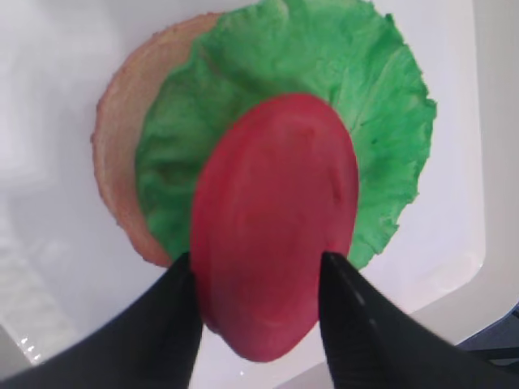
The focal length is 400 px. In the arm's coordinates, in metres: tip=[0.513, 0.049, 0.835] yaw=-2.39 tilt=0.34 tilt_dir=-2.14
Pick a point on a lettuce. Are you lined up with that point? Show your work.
Lettuce: pixel (369, 106)
Spot straight below the gripper: (263, 267)
Offset right in the image ≈ 0.048 m
Offset up in the image ≈ 0.044 m
Image right, in the arm's axes = (cos(yaw), sin(yaw)) = (cos(-2.39), sin(-2.39)) = (-0.731, -0.683)
Image up, in the arm's axes = (-sin(yaw), cos(yaw)) = (0.683, -0.731)
Move = offset right * image right + offset up * image up = 0.048 * (-0.731, -0.683) + 0.044 * (0.683, -0.731) = (-0.005, -0.065) m
New position = tip + move = (0.513, 0.049) + (-0.005, -0.065) = (0.508, -0.016) m
Distance to move = sqrt((-0.005)^2 + (-0.065)^2) = 0.065 m
Lined up (within 0.02 m)? 0.065 >= 0.02, so no
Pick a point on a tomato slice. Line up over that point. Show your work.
Tomato slice: pixel (276, 218)
Spot straight below the gripper: (263, 267)
Offset right in the image ≈ 0.002 m
Offset up in the image ≈ 0.017 m
Image right, in the arm's axes = (cos(yaw), sin(yaw)) = (cos(-2.39), sin(-2.39)) = (-0.731, -0.683)
Image up, in the arm's axes = (-sin(yaw), cos(yaw)) = (0.683, -0.731)
Move = offset right * image right + offset up * image up = 0.002 * (-0.731, -0.683) + 0.017 * (0.683, -0.731) = (0.010, -0.014) m
New position = tip + move = (0.513, 0.049) + (0.010, -0.014) = (0.523, 0.035) m
Distance to move = sqrt(0.010^2 + (-0.014)^2) = 0.017 m
Lined up to begin with (within 0.02 m)? 0.017 < 0.02, so yes
